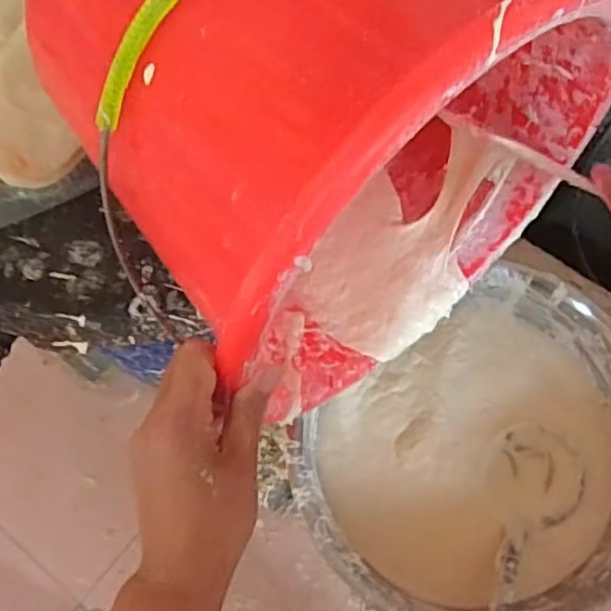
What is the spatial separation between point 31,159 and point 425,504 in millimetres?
522

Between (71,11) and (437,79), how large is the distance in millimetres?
299

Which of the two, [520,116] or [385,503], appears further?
[385,503]

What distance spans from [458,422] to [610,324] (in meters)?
0.20

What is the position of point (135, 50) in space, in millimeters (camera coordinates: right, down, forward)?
(-93, -141, 367)

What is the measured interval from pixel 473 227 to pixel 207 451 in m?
0.36

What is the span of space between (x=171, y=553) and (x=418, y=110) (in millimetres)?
249

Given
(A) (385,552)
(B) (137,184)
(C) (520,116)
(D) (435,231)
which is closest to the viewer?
(B) (137,184)

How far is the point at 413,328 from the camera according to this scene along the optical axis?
23.28 inches

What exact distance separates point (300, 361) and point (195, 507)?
0.695 feet

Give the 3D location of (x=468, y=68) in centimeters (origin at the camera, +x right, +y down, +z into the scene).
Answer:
(7.1, -10.2, 27.4)

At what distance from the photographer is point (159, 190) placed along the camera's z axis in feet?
1.36

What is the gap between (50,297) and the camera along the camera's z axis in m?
0.62

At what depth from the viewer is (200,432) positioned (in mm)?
343

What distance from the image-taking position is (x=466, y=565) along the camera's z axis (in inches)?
27.50

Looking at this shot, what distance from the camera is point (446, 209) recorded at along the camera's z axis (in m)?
0.60

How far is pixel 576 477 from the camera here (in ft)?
2.29

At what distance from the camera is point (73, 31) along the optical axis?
46.1 cm

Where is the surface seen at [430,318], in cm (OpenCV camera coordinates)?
(11.8, 1.2, 59.7)

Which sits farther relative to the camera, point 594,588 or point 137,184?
point 594,588

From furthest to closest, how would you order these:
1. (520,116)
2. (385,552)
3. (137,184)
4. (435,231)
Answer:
(385,552), (435,231), (520,116), (137,184)

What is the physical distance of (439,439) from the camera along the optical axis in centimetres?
72.1

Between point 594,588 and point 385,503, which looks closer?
point 594,588
